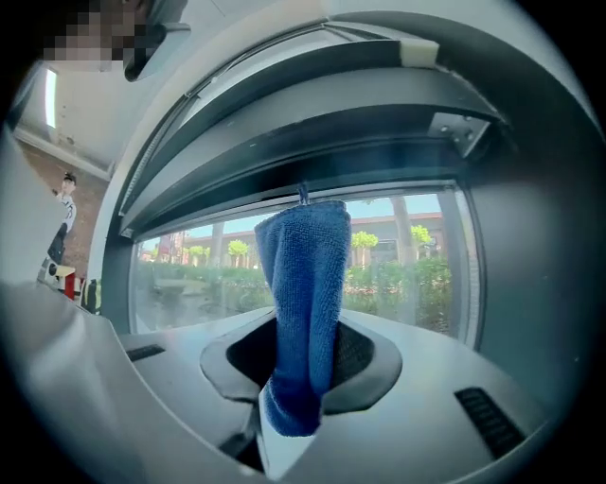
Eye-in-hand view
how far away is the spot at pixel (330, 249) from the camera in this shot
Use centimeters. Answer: 7.5
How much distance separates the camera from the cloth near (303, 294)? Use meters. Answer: 0.078
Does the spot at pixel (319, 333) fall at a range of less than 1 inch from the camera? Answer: no
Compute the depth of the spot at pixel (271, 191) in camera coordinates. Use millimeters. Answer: 148
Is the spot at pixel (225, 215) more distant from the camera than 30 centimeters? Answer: no
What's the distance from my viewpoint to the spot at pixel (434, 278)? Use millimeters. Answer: 124
